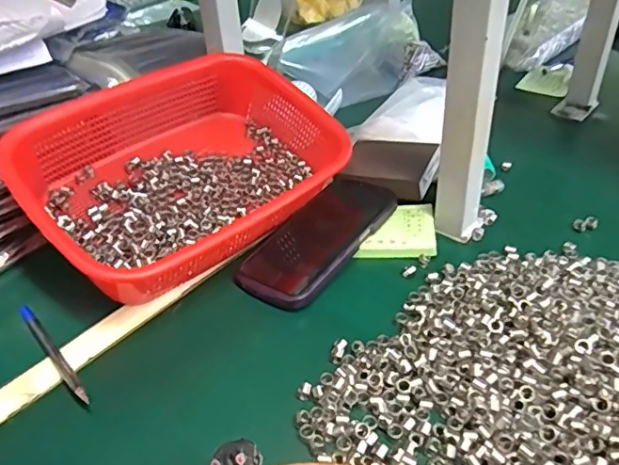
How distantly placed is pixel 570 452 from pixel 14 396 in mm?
383

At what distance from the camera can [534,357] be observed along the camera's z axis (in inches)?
15.16

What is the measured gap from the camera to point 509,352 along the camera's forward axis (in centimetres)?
39.2

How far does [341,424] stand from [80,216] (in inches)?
12.06

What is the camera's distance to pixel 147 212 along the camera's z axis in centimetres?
51.7

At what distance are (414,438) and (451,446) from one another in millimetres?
23

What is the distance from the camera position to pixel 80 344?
1.460ft

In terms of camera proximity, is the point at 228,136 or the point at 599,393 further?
the point at 228,136

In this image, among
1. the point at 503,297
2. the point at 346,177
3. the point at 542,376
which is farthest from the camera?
the point at 346,177

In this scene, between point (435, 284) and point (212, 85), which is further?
point (212, 85)

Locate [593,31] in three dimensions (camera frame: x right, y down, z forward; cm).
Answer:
(34.6, -24.5, 67.0)

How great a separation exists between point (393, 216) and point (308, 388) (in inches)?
8.30

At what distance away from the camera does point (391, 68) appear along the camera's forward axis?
0.831 m

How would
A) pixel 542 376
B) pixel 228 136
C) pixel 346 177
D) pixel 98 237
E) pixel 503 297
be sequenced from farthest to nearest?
1. pixel 228 136
2. pixel 346 177
3. pixel 98 237
4. pixel 503 297
5. pixel 542 376

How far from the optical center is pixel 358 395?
1.240 feet

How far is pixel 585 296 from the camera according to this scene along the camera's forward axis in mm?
423

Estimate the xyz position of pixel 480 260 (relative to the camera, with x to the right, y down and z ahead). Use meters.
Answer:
(0.150, 0.024, 0.483)

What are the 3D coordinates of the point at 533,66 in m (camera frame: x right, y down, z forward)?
(0.334, -0.247, 0.817)

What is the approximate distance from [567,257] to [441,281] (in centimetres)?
11.3

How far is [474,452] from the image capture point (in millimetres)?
340

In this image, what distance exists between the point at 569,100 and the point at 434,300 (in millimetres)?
428

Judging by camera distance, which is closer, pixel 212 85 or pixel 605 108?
pixel 212 85

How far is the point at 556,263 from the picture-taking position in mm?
464
